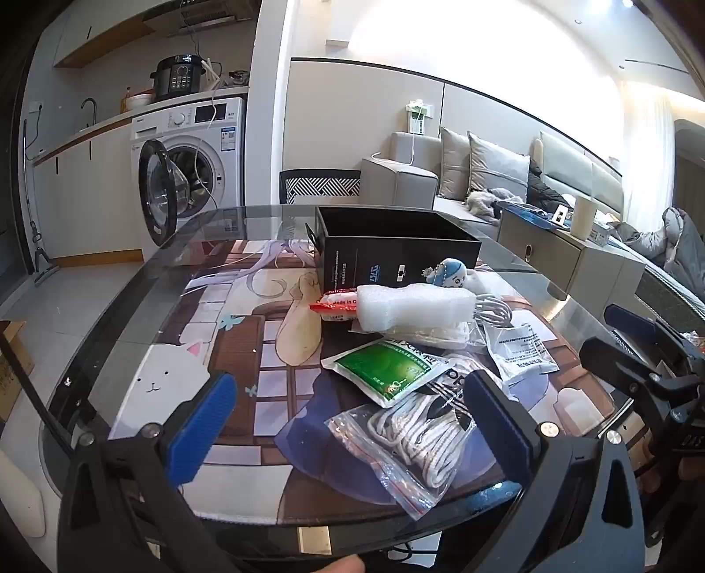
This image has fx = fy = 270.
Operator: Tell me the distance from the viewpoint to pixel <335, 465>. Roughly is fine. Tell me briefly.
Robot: 137 millimeters from the camera.
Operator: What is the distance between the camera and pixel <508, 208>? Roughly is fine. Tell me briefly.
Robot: Pixel <508, 208> sits about 843 millimeters away.
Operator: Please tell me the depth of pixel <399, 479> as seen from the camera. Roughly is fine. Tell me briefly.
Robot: It's about 116 millimeters away.
